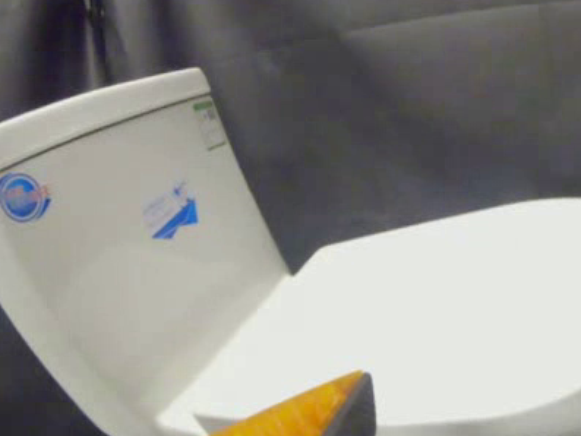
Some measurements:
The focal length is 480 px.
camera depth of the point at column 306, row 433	12.0 cm
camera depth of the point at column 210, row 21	81.5 cm
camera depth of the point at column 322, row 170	81.2 cm
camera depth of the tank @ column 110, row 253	43.5 cm
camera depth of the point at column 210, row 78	85.4 cm
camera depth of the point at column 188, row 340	48.2 cm
